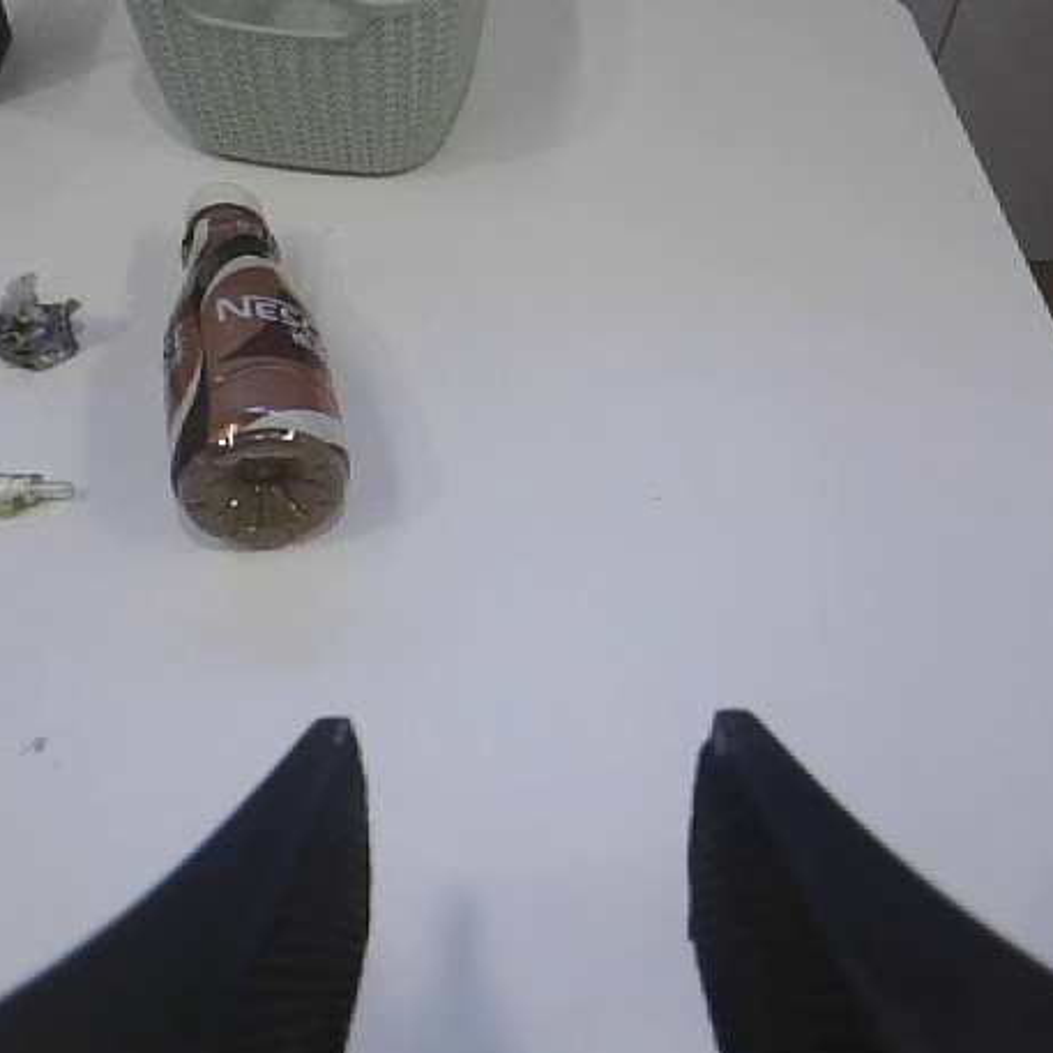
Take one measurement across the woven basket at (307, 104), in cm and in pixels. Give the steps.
Actual span ≈ 13.9 cm
Edge pixels: (160, 88), (468, 88)
Span in pixels = 468 - 160 = 308 px
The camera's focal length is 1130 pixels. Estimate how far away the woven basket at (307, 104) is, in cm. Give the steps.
Distance from the camera = focal length × actual span / span in pixels = 1130 × 13.9 / 308 = 51.0 cm
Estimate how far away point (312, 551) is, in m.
0.401
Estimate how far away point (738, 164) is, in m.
0.565
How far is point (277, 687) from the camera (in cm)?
36.6
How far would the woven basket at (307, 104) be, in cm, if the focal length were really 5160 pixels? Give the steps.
Distance from the camera = focal length × actual span / span in pixels = 5160 × 13.9 / 308 = 232.9 cm
